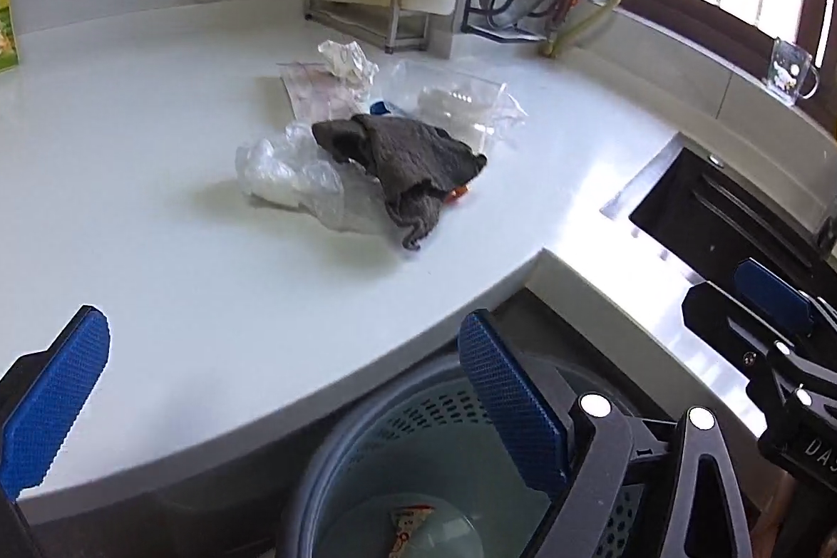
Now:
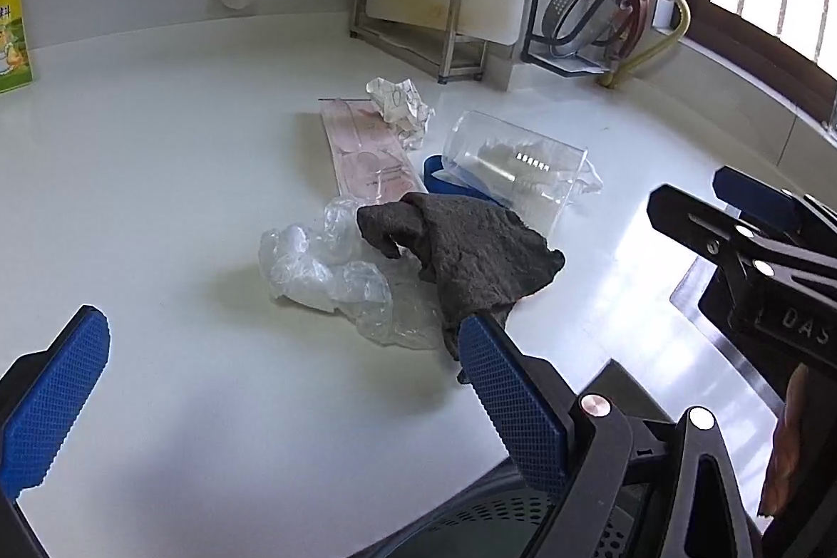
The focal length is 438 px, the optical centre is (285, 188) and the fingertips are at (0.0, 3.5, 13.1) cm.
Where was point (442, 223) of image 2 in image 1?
[380, 129]
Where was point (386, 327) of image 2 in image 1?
[341, 213]
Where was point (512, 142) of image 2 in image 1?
[446, 87]
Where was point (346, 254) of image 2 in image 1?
[304, 158]
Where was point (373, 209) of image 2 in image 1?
[324, 123]
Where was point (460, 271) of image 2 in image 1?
[395, 158]
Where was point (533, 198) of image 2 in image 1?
[468, 131]
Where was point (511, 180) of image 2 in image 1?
[447, 117]
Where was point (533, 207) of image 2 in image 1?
[467, 136]
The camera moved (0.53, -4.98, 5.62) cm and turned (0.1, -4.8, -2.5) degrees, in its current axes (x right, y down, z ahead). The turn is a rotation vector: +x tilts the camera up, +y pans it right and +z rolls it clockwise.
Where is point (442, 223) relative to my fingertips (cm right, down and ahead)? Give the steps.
Same point in image 1: (380, 129)
Lens distortion: small
Without the rotation = (380, 129) rotated by (-0.1, 4.8, 2.5) degrees = (422, 134)
Shift in y = 134 - 223 = -89 px
Pixels from centre = 134 - 188 = -54 px
Depth = (focal length * move down - pixels from centre * move ahead) / shift = (438 * (-4.98) - (-54) * 5.62) / (-89) = (-2181.24 - (-303.48)) / (-89) = -1877.76 / (-89) = 21.1 cm
Right of the camera ≈ 8.0 cm
Down from the camera ≈ 1.8 cm
From the fingertips = (right, down, depth) - fingertips = (8.0, 1.8, 21.1) - (0.0, 3.5, 13.1) = (8.0, -1.7, 8.0) cm
Would closing now pinch that exact spot? no
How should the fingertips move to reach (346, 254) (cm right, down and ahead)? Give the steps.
Same point in image 1: (304, 158)
Lens distortion: small
Without the rotation = (304, 158) rotated by (-0.1, 4.8, 2.5) degrees = (342, 160)
Shift in y = 160 - 254 = -94 px
Pixels from centre = 160 - 188 = -28 px
Depth = (focal length * move down - pixels from centre * move ahead) / shift = (438 * (-4.98) - (-28) * 5.62) / (-94) = (-2181.24 - (-157.36)) / (-94) = -2023.88 / (-94) = 21.5 cm
Right of the camera = (x - centre x) * depth / focal length = (346 - 285) * 21.5 / 438 = 3.0 cm
Down from the camera = (y - centre y) * depth / focal length = (254 - 188) * 21.5 / 438 = 3.2 cm
From the fingertips = (right, down, depth) - fingertips = (3.0, 3.2, 21.5) - (0.0, 3.5, 13.1) = (3.0, -0.3, 8.4) cm
Would closing now pinch that exact spot? no
